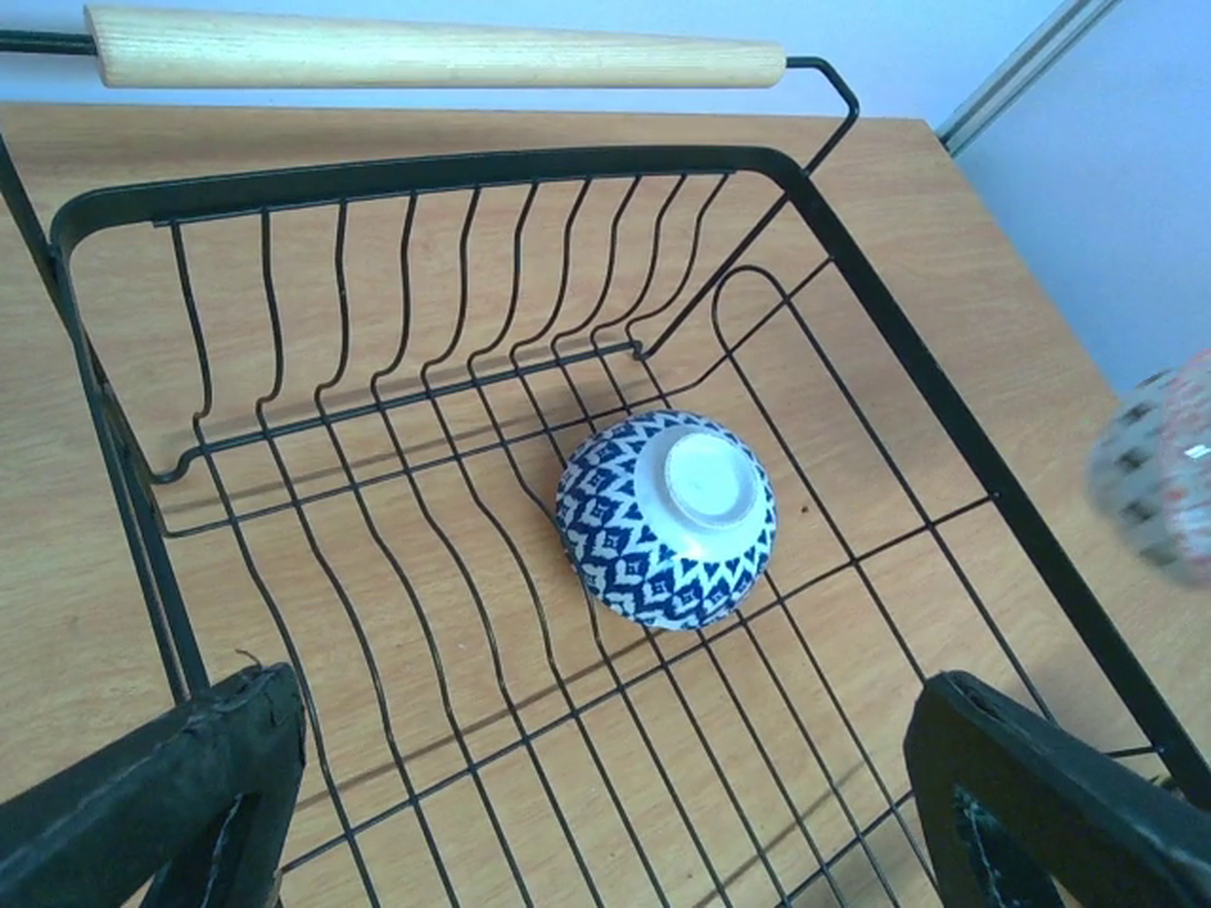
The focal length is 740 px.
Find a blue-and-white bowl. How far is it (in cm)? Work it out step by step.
Pixel: (666, 515)
Opposite edges: (614, 426), (727, 614)
Apparent size = √((727 - 614)² + (614 - 426)²) = 219 px
Actual size ≈ 10.7 cm
Distance = focal length × actual size / apparent size = 740 × 10.7 / 219 = 36.2 cm
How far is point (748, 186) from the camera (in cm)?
60.0
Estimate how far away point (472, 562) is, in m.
0.36
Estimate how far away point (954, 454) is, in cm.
55.3
